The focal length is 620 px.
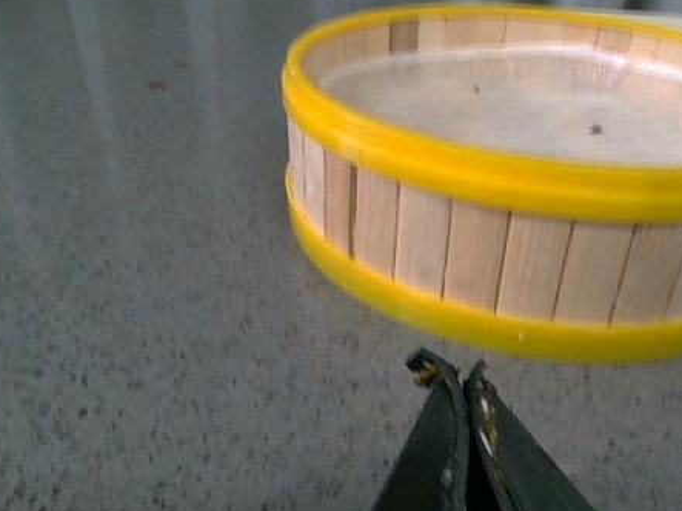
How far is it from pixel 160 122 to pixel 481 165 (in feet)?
0.84

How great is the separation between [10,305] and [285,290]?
3.73 inches

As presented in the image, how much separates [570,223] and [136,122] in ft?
0.93

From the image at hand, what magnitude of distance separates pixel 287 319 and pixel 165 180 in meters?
0.12

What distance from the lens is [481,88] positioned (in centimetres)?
33.7

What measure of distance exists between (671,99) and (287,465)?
0.902ft

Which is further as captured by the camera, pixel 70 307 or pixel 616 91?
pixel 616 91

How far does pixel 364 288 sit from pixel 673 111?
20.5 centimetres

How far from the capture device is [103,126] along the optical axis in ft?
1.20

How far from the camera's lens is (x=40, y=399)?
0.18 metres

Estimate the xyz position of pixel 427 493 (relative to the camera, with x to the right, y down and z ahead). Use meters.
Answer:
(0.010, 0.028, 0.070)

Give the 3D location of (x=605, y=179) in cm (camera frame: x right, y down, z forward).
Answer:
(7.2, -2.1, 16.1)

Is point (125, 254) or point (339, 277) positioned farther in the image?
point (125, 254)

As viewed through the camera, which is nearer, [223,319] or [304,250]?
[223,319]

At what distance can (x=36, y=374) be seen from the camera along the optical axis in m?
0.19

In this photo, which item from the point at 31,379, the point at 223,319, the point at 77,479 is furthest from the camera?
the point at 223,319

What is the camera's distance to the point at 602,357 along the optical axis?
191 mm

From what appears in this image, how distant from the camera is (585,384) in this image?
187mm

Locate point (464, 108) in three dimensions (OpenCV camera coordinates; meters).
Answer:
(0.064, -0.076, 0.315)

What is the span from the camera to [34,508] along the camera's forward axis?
0.15m

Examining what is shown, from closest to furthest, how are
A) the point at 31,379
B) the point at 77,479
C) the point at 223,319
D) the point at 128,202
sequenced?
the point at 77,479 → the point at 31,379 → the point at 223,319 → the point at 128,202

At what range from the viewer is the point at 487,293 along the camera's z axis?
0.618 feet

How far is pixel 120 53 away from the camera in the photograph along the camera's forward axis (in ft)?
1.64
